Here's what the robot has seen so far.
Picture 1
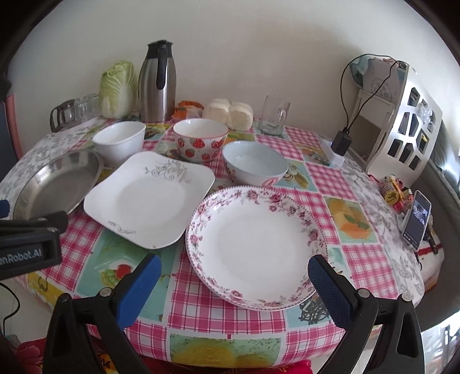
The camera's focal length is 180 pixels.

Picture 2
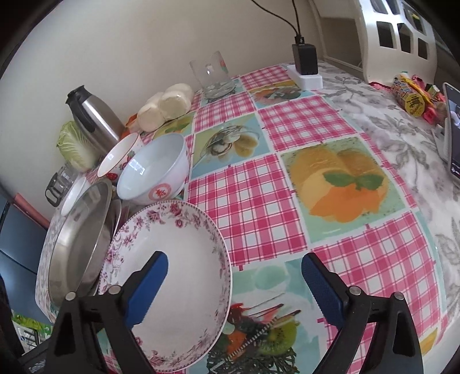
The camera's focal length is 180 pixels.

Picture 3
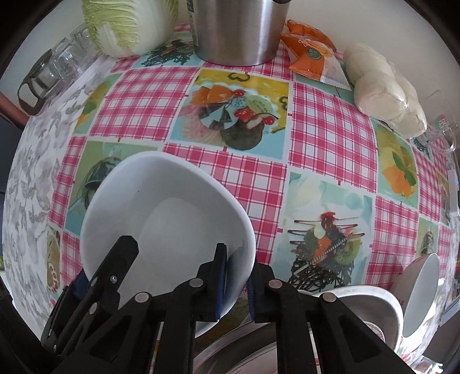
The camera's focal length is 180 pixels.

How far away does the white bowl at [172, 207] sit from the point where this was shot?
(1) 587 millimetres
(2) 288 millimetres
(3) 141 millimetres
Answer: (3)
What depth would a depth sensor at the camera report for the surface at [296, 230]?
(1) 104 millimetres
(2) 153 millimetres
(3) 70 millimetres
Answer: (2)
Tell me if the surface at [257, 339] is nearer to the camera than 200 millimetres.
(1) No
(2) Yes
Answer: (2)
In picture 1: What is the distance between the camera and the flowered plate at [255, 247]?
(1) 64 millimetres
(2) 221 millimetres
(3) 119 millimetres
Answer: (2)
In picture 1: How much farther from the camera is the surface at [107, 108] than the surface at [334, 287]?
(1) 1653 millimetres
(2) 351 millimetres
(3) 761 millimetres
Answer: (2)
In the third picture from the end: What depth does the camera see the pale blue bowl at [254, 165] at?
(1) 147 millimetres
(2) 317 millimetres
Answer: (2)
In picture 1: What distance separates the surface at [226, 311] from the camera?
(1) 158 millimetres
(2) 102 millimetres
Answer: (1)
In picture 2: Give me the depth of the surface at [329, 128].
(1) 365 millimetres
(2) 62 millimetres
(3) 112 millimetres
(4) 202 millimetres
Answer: (4)
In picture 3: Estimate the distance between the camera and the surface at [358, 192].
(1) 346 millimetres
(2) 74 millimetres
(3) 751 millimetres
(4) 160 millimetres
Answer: (4)
